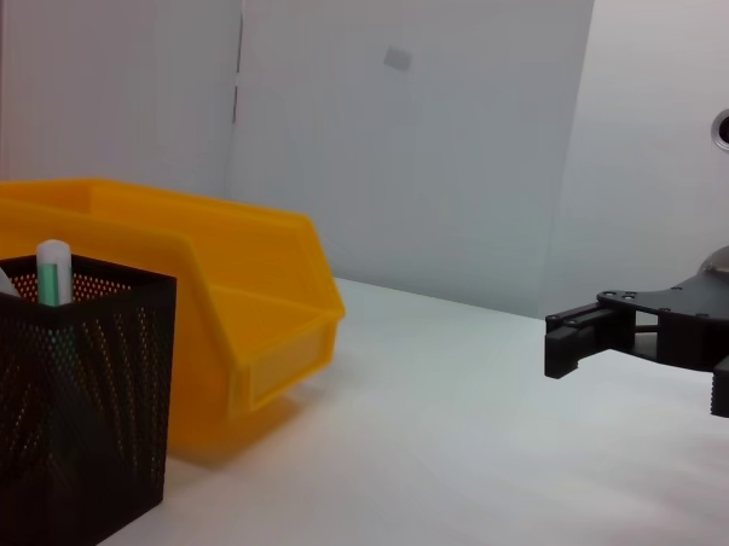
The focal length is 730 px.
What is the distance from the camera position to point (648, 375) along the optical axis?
0.65m

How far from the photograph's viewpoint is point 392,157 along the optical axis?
0.85 metres

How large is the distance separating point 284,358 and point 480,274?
463 mm

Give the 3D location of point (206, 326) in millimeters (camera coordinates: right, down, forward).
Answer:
(-79, 27, 369)

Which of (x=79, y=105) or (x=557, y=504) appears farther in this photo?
(x=79, y=105)

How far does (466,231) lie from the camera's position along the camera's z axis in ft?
2.76

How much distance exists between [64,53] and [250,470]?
1.262ft

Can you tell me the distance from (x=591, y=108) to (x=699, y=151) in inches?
8.57

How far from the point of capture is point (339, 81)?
856 mm

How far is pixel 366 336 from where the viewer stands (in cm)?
65.8

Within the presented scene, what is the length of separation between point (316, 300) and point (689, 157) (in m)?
1.18

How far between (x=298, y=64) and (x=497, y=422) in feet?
1.75

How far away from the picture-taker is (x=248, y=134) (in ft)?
2.96

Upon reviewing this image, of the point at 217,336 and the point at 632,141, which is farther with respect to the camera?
the point at 632,141

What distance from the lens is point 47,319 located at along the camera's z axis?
10.48 inches

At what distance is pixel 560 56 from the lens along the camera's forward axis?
0.79m

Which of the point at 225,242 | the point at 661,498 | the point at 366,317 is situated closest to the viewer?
the point at 661,498

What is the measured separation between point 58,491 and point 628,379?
48.8 cm

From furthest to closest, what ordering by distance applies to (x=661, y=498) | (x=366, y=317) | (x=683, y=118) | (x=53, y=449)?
(x=683, y=118)
(x=366, y=317)
(x=661, y=498)
(x=53, y=449)

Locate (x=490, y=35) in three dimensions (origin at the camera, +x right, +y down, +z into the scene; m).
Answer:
(0.135, -0.256, 0.800)

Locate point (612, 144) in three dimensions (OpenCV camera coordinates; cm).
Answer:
(48.6, -25.3, 146.5)

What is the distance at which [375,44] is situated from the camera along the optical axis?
837 millimetres
